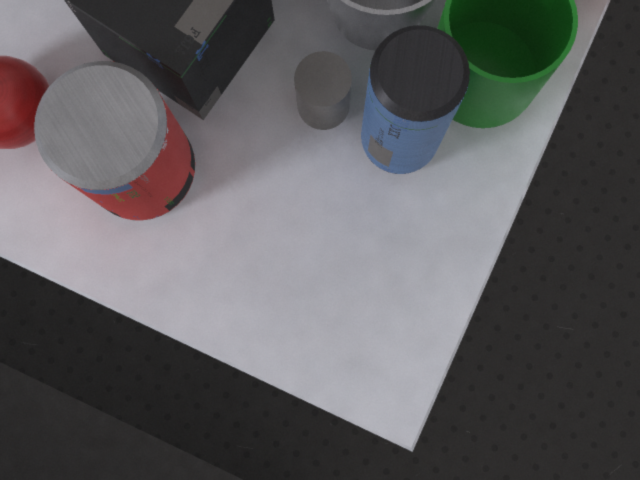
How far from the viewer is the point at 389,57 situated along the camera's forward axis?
44.7 cm

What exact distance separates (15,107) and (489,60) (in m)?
0.314

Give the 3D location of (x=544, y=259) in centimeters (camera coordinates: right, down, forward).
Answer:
(34.1, 3.0, 128.9)

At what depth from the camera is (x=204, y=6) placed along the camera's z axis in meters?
0.497

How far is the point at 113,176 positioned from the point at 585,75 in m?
1.039

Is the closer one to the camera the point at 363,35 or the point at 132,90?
the point at 132,90

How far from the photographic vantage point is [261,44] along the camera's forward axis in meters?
0.589

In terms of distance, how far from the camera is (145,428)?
49.56 inches

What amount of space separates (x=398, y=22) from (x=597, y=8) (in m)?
0.166

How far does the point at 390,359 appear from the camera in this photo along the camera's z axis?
557 millimetres

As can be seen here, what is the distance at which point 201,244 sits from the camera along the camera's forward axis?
0.569 meters

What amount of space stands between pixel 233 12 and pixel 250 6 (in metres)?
0.024

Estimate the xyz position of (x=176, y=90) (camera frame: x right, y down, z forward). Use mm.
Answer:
(-92, -95, 541)

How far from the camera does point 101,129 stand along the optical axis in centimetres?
46.7

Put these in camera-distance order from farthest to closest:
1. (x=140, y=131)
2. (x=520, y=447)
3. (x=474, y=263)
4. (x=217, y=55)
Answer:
(x=520, y=447) > (x=474, y=263) > (x=217, y=55) > (x=140, y=131)

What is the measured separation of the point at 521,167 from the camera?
1.883 ft

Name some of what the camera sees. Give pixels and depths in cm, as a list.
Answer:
- cylinder [323,89]: 52.8 cm
